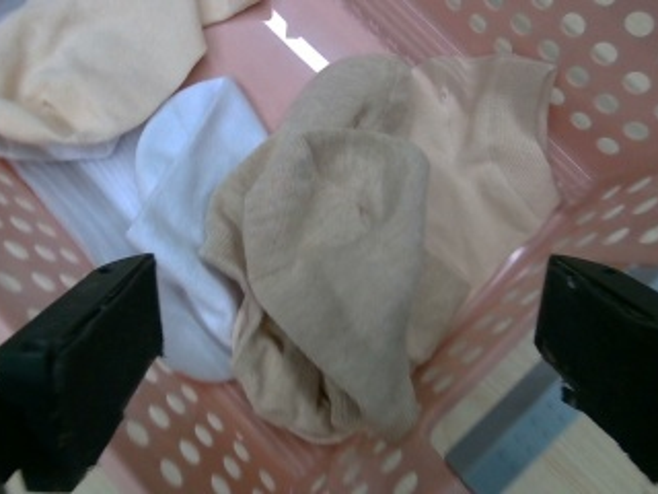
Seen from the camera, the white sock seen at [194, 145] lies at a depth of 179 millimeters.
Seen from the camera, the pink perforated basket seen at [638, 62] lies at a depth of 153 millimeters.
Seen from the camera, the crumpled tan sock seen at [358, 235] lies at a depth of 160 millimeters.
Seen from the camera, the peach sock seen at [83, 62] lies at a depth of 189 millimeters.
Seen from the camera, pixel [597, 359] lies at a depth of 76 millimeters.
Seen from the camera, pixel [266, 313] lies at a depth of 163 millimeters.
